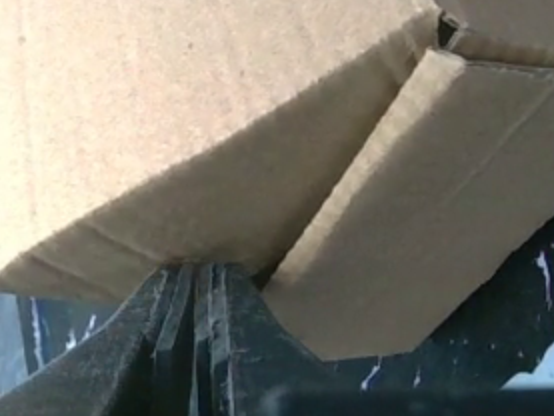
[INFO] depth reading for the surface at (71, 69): 14.6 centimetres.
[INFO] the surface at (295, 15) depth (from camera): 12.2 centimetres.
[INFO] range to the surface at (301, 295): 14.9 centimetres.
